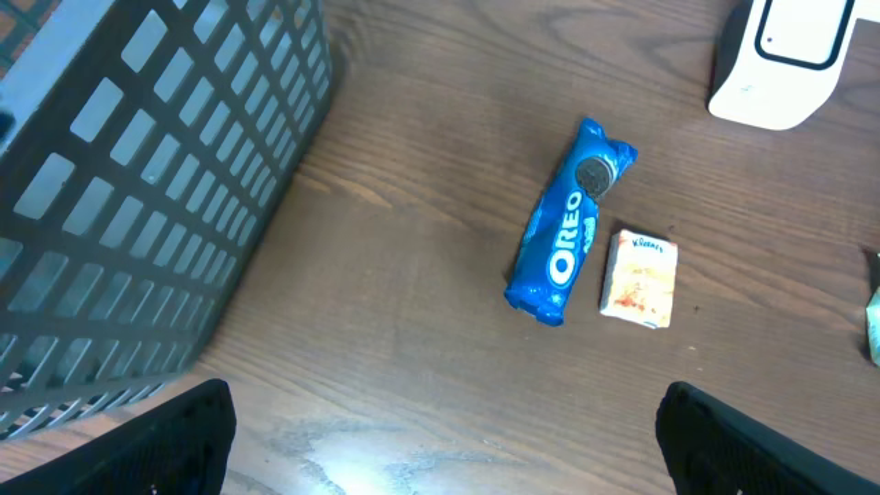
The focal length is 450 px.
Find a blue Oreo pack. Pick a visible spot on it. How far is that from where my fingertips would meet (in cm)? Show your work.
Where the fingertips would meet: at (439, 406), depth ≈ 9.5 cm
Blue Oreo pack: at (560, 233), depth ≈ 38.6 cm
Forward = object depth - fingertip depth = 38.6 - 9.5 = 29.1 cm
Right of the fingertips ≈ 10.2 cm
Down from the fingertips ≈ -4.7 cm
Total distance = √(forward² + right² + down²) = √(29.1² + 10.2² + (-4.7)²) = 31.2 cm
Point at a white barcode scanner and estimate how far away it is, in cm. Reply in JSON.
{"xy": [784, 43], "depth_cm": 39.2}
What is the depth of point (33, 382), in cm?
20.3
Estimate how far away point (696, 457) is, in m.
0.082
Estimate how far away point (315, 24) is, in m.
0.342
